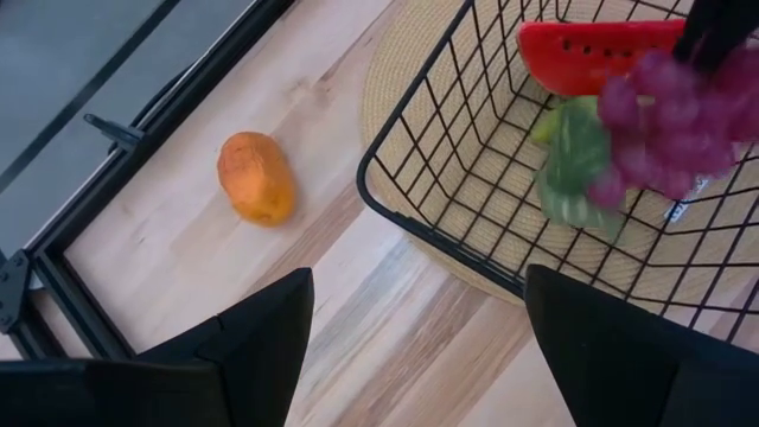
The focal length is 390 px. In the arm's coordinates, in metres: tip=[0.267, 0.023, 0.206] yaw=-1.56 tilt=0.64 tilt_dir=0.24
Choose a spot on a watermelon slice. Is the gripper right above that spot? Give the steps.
Watermelon slice: pixel (575, 53)
Spot straight below the gripper: (440, 312)
Gap right in the picture ≈ 0.111 m
Gap up in the picture ≈ 0.187 m
Picture right, in the arm's axes = (cos(yaw), sin(yaw)) = (cos(-1.56), sin(-1.56)) = (0.011, -1.000)
Picture up, in the arm's axes = (-sin(yaw), cos(yaw)) = (1.000, 0.011)
Move = gap right × picture right + gap up × picture up = 0.111 × (0.011, -1.000) + 0.187 × (1.000, 0.011) = (0.188, -0.109) m
Goal = tip + move = (0.267, 0.023) + (0.188, -0.109) = (0.455, -0.086) m
Distance to move = √(0.188² + (-0.109)²) = 0.217 m
Lined up (within 0.02 m)? 0.217 ≥ 0.02, so no
